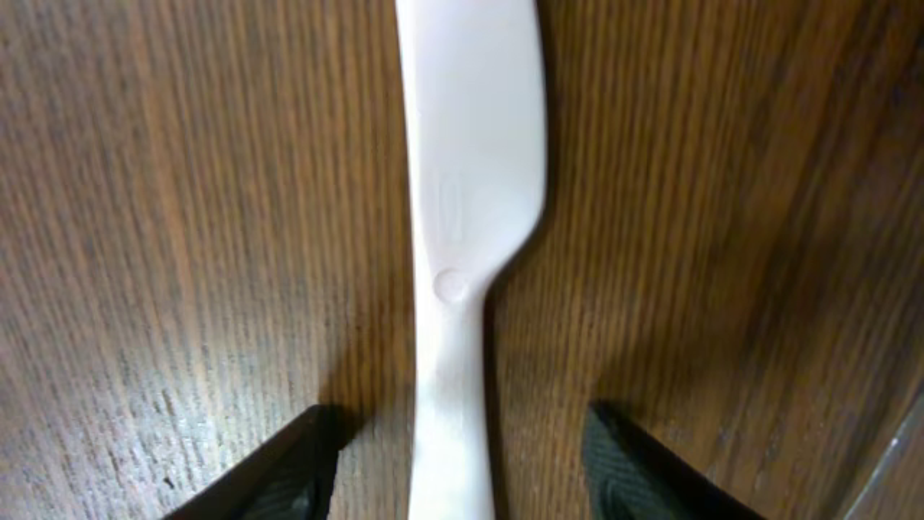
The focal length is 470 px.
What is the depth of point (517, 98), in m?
0.075
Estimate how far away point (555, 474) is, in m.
0.103
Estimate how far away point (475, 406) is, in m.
0.093
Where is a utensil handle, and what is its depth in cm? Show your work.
Pixel: (451, 471)
Endpoints: (416, 403), (484, 403)
Size in pixels = 484 - 416 = 68 px
Actual size: about 1.4 cm
Depth = focal length * actual size / size in pixels = 470 * 1.4 / 68 = 9.7 cm
